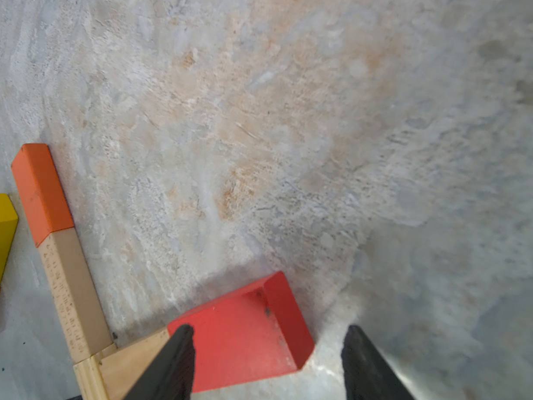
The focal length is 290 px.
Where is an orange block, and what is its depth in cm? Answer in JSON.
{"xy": [39, 190], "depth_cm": 18.9}
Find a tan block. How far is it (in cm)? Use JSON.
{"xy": [74, 295], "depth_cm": 18.0}
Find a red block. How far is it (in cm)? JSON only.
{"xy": [253, 341], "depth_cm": 10.8}
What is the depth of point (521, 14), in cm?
7.3
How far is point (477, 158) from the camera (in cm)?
8.0
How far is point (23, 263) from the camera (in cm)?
24.7
